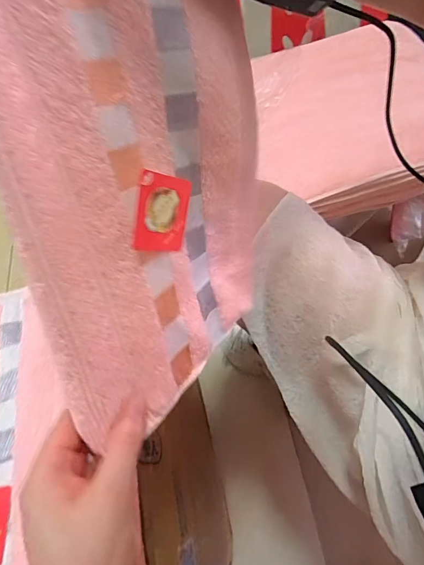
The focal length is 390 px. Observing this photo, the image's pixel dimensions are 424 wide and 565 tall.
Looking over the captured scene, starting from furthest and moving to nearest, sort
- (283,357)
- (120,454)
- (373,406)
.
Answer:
(283,357)
(373,406)
(120,454)

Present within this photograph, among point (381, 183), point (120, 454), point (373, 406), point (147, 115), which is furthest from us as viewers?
point (381, 183)

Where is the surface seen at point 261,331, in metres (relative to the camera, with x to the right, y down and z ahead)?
(0.057, 0.044, 0.439)

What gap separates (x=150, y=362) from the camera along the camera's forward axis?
0.910 feet

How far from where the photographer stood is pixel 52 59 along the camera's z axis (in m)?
0.185

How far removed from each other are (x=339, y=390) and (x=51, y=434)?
264mm

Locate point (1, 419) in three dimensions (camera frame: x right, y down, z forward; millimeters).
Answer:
(-180, 109, 384)

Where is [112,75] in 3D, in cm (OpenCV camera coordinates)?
(-5.5, -11.9, 20.3)

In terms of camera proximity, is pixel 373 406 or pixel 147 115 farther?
pixel 373 406

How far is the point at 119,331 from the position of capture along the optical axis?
26.1 centimetres

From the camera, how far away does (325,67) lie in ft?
2.093

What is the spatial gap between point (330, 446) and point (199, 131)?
14.65 inches

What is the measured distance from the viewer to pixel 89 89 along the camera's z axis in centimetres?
19.9

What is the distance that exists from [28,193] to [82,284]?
6.1 centimetres

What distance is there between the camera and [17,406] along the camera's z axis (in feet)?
1.264

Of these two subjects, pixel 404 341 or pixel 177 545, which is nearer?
pixel 404 341

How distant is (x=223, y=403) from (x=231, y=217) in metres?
0.635

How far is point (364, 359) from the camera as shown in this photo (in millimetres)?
377

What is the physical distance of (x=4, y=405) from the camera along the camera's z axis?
388 mm

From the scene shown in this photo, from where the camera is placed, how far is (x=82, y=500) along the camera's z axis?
24.4 centimetres

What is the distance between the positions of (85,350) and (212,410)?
0.655 meters

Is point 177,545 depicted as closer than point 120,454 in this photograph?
No

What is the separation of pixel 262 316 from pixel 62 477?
0.235 metres
